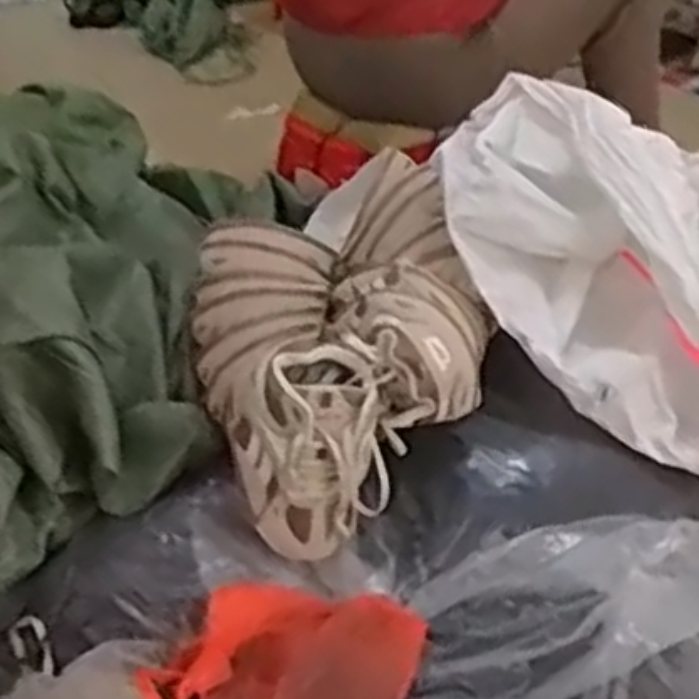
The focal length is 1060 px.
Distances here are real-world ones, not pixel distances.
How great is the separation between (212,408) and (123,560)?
0.21 metres

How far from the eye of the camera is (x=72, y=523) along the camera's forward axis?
112.0 centimetres

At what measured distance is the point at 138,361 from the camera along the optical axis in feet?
4.11

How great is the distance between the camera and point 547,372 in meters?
1.15

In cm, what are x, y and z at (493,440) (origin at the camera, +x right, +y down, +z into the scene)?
(15.9, 10.0, 115.2)

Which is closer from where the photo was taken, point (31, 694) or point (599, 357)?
point (31, 694)

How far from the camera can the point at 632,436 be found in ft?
3.86

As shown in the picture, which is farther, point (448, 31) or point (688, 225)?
point (448, 31)

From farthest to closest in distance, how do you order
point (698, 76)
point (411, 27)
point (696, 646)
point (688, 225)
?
point (698, 76)
point (411, 27)
point (688, 225)
point (696, 646)

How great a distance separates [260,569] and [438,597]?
18.3 centimetres

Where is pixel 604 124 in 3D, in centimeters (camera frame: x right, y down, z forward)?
(29.4, -25.7, 122.2)

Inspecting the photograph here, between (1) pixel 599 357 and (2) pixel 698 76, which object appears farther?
(2) pixel 698 76

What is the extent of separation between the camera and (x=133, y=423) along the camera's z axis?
1194 millimetres

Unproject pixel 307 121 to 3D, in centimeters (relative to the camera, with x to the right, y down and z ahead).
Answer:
(-6.3, -35.9, 172.4)

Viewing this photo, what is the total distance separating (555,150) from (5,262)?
2.106 ft

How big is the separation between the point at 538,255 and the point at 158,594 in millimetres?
566

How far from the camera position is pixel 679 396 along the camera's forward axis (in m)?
1.19

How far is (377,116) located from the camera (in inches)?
68.06

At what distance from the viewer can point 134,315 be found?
129.5cm

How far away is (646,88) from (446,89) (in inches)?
18.18

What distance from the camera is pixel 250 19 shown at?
9.330 ft

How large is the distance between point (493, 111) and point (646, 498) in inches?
19.32

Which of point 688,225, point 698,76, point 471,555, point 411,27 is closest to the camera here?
point 471,555
